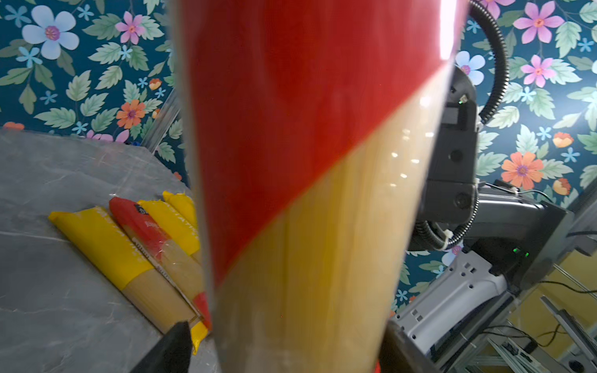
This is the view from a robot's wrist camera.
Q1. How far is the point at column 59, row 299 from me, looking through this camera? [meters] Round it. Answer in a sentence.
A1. The point at column 59, row 299 sits 0.30 meters from the camera.

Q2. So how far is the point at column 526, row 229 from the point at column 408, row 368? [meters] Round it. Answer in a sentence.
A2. The distance of the point at column 526, row 229 from the point at column 408, row 368 is about 0.41 meters.

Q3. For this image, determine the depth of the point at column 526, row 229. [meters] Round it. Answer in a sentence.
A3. As far as I can tell, the point at column 526, row 229 is 0.38 meters from the camera.

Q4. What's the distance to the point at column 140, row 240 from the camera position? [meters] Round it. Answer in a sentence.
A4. The distance between the camera and the point at column 140, row 240 comes out to 0.42 meters.

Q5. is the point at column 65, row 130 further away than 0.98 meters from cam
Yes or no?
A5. no

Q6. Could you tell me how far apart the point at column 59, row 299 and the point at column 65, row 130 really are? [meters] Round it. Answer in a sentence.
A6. The actual distance between the point at column 59, row 299 and the point at column 65, row 130 is close to 0.46 meters.

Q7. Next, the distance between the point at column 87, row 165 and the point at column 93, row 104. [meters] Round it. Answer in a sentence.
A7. The point at column 87, row 165 and the point at column 93, row 104 are 0.17 meters apart.

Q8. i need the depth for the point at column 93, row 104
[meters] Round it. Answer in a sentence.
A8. The image puts the point at column 93, row 104 at a depth of 0.61 meters.

